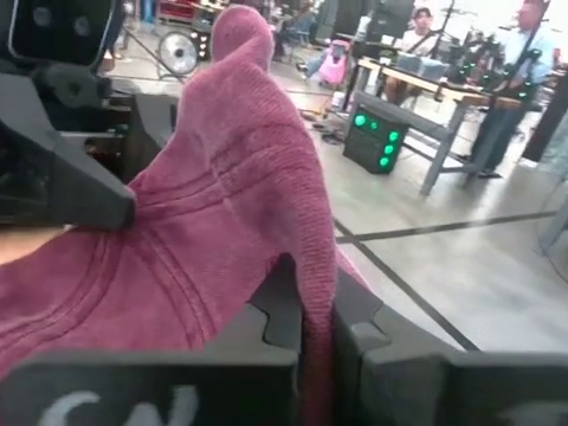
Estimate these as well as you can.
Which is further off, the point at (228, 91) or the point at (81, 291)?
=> The point at (81, 291)
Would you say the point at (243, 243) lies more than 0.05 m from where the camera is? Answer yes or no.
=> Yes
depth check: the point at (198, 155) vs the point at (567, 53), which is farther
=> The point at (567, 53)
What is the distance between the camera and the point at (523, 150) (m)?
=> About 4.339 m
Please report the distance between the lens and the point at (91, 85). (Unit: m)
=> About 0.196 m
